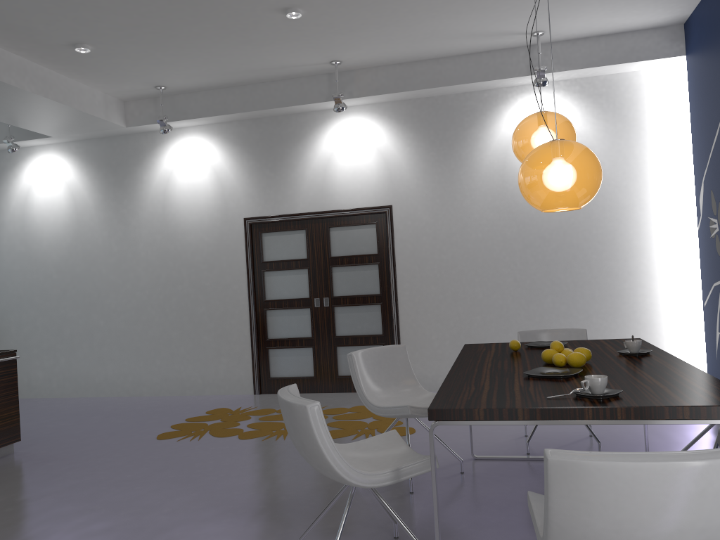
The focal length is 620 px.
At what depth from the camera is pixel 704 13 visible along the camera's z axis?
5.34m

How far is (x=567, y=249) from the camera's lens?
645 cm

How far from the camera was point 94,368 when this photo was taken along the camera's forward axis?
7.74 meters

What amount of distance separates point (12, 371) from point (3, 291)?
3400mm

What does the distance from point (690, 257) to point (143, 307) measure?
20.0ft

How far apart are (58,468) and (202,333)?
9.46ft

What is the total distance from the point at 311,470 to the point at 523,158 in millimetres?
2453

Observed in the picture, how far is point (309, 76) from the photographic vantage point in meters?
6.77

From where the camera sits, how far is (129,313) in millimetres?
7627

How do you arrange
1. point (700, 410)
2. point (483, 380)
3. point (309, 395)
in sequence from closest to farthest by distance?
point (700, 410), point (483, 380), point (309, 395)

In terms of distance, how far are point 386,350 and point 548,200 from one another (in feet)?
6.26

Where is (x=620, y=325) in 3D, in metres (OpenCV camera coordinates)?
(2.65, 0.57, 6.33)

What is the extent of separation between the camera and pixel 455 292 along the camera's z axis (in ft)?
22.0

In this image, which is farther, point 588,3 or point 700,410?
point 588,3

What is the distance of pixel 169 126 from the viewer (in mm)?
6863

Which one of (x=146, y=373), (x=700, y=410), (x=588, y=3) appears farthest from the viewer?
(x=146, y=373)

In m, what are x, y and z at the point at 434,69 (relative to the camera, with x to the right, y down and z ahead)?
(0.78, -2.07, 6.46)

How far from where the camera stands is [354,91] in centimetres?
666

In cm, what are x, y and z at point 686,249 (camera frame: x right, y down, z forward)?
(324, -21, 619)

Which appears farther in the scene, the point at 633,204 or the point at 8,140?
the point at 8,140

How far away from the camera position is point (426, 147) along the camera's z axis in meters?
6.79

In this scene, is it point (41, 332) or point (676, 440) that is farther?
point (41, 332)

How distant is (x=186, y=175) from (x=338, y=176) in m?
1.88
